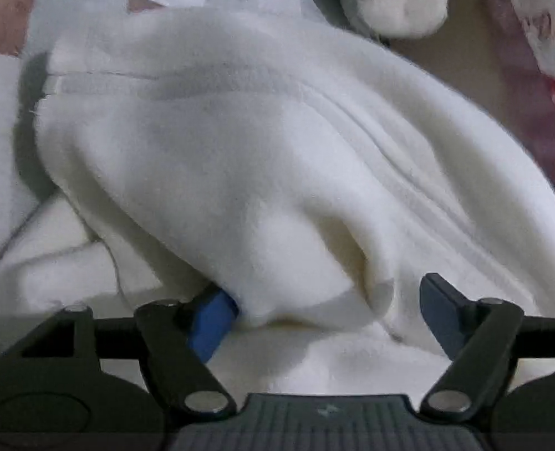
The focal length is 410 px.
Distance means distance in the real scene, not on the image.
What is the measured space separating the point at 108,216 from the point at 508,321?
0.130m

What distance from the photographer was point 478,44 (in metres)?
0.452

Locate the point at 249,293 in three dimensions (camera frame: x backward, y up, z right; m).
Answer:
(-0.123, -0.020, -0.008)

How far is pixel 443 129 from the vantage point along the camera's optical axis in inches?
5.56

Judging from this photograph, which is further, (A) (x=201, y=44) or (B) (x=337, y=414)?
(A) (x=201, y=44)

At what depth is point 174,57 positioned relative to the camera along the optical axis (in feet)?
0.431

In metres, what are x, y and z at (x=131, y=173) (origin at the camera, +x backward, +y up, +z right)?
(-0.127, 0.016, -0.047)

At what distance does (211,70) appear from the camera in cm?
12.9

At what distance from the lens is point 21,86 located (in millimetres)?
160

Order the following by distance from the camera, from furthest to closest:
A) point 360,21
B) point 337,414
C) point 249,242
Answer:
1. point 360,21
2. point 249,242
3. point 337,414

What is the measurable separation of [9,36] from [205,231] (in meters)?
0.149

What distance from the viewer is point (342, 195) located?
0.405 feet

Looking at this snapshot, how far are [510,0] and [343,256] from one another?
19.29 inches

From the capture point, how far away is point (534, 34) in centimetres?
39.3

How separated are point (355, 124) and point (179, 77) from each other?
0.062m

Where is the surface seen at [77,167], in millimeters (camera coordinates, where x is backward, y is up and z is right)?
(-134, 19, -71)

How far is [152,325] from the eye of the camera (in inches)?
3.56

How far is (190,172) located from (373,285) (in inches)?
2.71

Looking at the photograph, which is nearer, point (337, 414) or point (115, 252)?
point (337, 414)

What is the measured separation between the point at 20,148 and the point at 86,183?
2.20 inches

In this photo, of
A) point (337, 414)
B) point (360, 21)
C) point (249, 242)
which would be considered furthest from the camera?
point (360, 21)

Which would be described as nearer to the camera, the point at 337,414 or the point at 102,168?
the point at 337,414

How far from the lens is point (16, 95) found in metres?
0.158
